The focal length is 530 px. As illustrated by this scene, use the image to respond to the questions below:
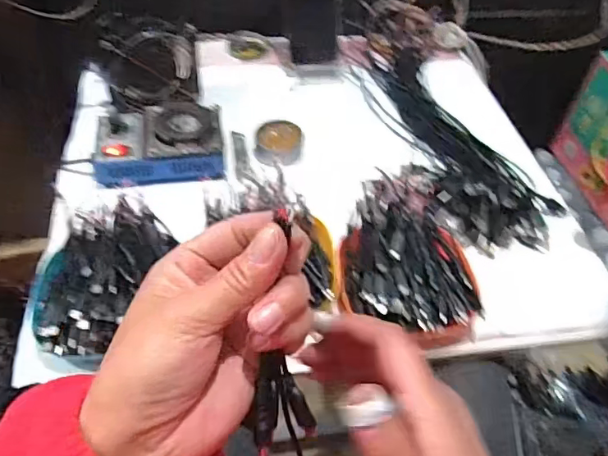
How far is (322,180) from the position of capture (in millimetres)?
653

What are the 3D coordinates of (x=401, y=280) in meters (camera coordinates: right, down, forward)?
(0.093, 0.050, 0.503)

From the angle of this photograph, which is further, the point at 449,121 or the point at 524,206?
the point at 449,121

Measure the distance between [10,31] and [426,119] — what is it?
68.1 centimetres

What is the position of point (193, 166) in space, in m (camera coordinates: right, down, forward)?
(-0.130, -0.073, 0.626)

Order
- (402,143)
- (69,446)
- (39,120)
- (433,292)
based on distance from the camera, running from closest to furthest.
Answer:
(69,446) → (433,292) → (402,143) → (39,120)

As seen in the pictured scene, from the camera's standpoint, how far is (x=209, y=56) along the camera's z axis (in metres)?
0.815

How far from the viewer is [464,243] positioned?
59.2cm

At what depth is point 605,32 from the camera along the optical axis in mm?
854

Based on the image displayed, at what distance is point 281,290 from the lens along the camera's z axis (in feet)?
0.779

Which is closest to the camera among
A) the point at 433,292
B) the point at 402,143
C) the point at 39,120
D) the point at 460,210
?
the point at 433,292

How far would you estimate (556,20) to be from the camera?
0.930 metres

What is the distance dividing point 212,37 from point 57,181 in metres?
0.357

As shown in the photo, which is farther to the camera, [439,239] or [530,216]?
[530,216]

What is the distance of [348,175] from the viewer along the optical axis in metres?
0.664

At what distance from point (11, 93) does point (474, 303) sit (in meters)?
0.854

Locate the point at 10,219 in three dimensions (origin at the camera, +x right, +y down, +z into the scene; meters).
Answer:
(-0.608, -0.018, 1.116)

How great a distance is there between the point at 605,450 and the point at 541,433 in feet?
0.290

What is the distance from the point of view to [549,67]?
109.8cm

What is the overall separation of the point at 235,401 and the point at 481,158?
1.680 ft

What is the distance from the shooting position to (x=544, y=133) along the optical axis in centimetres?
114.8

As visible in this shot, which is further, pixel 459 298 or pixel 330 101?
pixel 330 101

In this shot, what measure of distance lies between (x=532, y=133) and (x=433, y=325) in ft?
2.763
